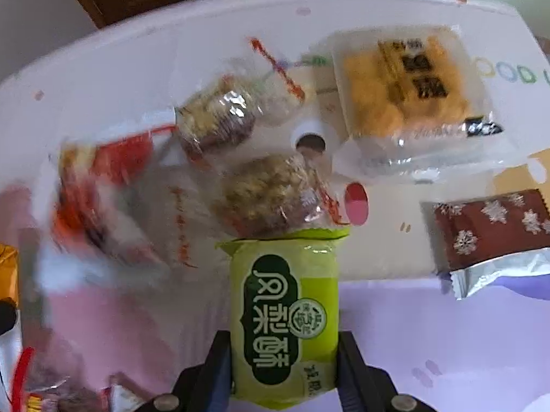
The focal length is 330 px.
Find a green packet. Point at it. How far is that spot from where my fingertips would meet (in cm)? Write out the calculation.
Where the fingertips would meet: pixel (286, 345), depth ≈ 12.9 cm
Green packet: pixel (283, 283), depth ≈ 11.1 cm
Forward = object depth - fingertip depth = 11.1 - 12.9 = -1.8 cm
Right of the fingertips ≈ -0.1 cm
Down from the fingertips ≈ -2.7 cm
Straight-line distance = √(forward² + right² + down²) = √((-1.8)² + (-0.1)² + (-2.7)²) = 3.2 cm
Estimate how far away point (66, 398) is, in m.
0.164
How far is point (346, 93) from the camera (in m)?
0.161
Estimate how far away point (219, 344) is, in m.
0.108
